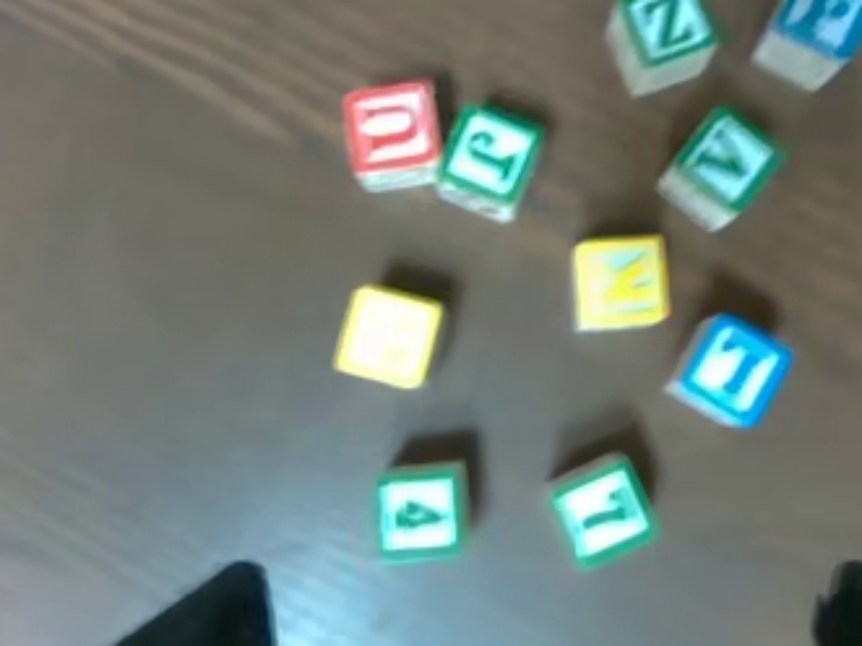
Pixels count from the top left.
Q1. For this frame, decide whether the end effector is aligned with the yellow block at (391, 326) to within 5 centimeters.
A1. no

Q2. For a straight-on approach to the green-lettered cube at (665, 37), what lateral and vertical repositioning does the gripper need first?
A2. right: 4.6 centimeters, up: 2.7 centimeters

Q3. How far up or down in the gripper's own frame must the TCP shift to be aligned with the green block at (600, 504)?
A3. down: 11.7 centimeters

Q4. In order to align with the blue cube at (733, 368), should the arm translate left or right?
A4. right

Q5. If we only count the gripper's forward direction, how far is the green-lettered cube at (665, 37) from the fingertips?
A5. 25.0 centimeters

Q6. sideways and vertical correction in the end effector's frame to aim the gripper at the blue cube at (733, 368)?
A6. right: 6.8 centimeters, down: 7.6 centimeters

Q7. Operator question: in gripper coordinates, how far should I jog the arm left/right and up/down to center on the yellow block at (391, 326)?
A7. left: 5.1 centimeters, down: 6.3 centimeters

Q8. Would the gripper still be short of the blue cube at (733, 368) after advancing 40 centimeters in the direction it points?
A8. no

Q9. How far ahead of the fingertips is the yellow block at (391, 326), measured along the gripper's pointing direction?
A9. 19.3 centimeters

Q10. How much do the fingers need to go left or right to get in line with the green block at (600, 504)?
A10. right: 2.1 centimeters

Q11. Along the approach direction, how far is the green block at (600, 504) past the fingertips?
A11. 16.4 centimeters

